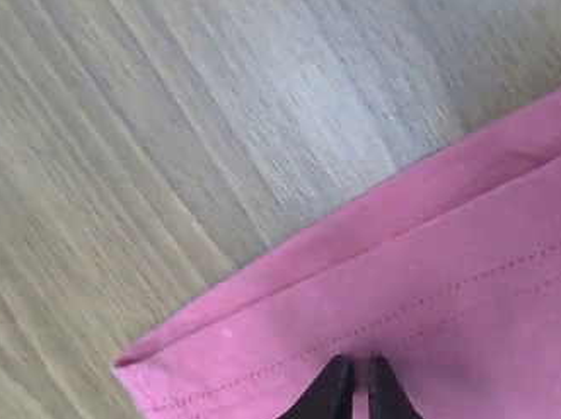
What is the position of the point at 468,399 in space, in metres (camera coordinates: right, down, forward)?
(0.041, 0.042, 0.139)

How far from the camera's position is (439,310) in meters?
0.136

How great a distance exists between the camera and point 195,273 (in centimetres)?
15.9

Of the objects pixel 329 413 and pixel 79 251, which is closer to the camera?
pixel 329 413

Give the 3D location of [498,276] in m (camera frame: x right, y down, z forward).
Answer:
(0.044, 0.013, 0.130)

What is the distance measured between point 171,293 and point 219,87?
5.0 cm

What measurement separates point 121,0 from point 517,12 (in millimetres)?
79

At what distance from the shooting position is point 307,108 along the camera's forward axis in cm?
13.7

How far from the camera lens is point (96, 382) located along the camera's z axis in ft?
0.588

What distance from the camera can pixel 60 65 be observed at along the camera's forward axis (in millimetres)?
157

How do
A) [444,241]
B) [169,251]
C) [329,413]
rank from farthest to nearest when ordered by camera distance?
[169,251], [444,241], [329,413]

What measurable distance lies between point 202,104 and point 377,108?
0.038 metres

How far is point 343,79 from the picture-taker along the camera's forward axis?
13.3 centimetres

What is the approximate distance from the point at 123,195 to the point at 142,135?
0.015m

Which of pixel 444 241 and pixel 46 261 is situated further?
pixel 46 261

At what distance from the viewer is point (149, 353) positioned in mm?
169

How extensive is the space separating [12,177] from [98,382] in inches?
2.16

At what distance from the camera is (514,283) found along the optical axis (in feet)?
0.423

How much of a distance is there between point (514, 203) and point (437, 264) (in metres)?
0.020

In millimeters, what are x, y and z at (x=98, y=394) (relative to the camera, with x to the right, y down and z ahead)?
(-48, 49, 180)

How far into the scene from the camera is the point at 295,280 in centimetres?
14.9

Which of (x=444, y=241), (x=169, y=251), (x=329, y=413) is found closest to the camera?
(x=329, y=413)

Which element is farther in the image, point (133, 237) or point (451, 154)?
point (133, 237)
